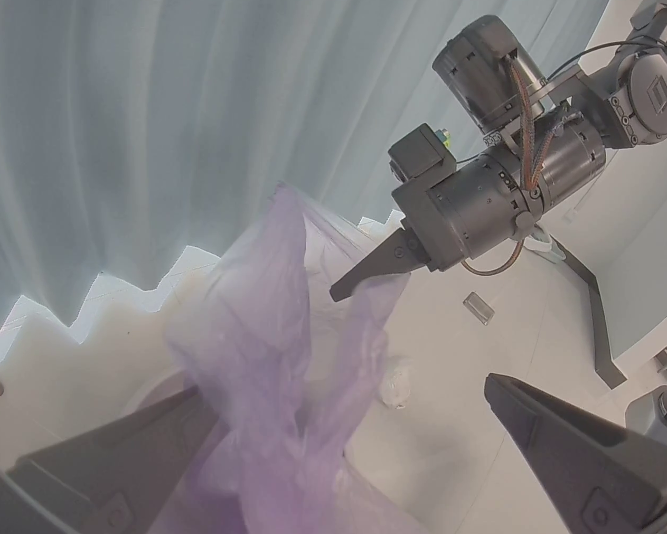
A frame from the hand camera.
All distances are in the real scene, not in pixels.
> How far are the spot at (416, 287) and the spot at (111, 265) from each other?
827 mm.
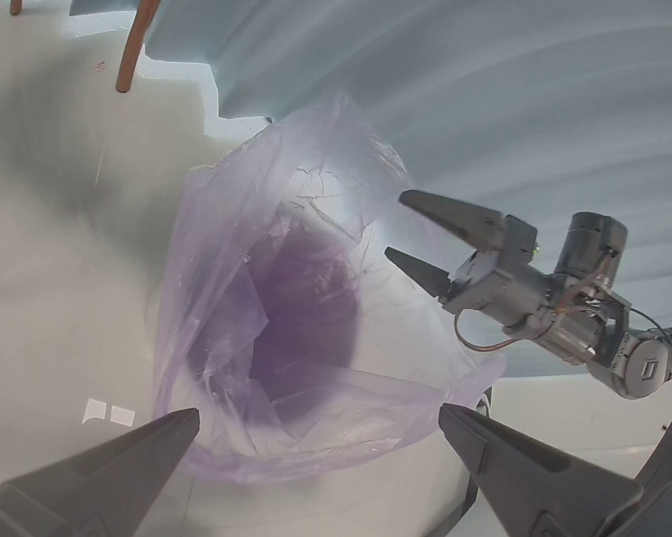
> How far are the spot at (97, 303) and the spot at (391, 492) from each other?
1018 mm.
